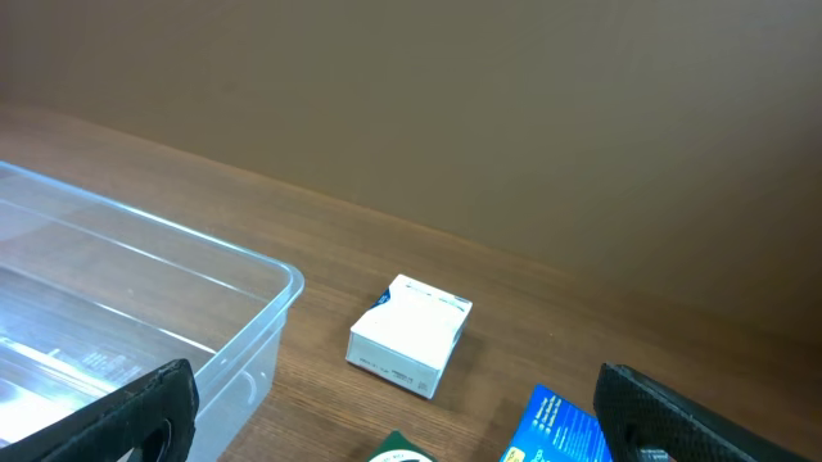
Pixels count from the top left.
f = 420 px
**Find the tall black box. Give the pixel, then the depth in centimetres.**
I don't see the tall black box anywhere in the frame.

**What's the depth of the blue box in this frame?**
approx. 29.4 cm

